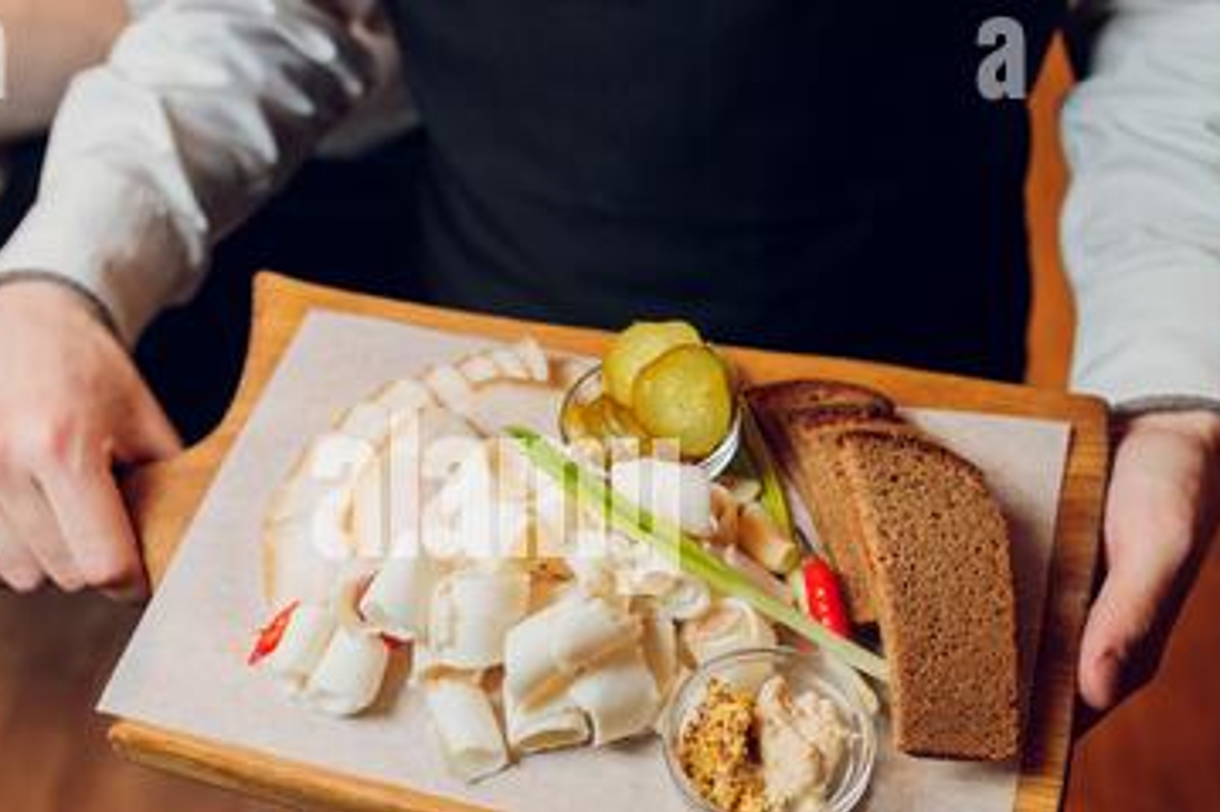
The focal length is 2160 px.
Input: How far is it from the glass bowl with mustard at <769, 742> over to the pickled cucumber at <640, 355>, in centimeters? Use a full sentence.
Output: The Euclidean distance from the glass bowl with mustard at <769, 742> to the pickled cucumber at <640, 355> measures 14.7 centimetres.
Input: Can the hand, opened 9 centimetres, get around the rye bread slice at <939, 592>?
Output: Yes
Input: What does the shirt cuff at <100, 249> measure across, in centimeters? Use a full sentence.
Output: To fit around the shirt cuff at <100, 249>, the fingers should spread 7.4 centimetres.
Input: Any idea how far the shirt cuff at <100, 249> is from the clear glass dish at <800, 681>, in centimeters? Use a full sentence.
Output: Taking depth into account, the shirt cuff at <100, 249> and the clear glass dish at <800, 681> are 30.8 centimetres apart.
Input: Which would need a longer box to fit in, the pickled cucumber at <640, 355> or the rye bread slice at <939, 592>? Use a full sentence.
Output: Comparing the pickled cucumber at <640, 355> and the rye bread slice at <939, 592>, the one that measures more along its longest axis is the rye bread slice.
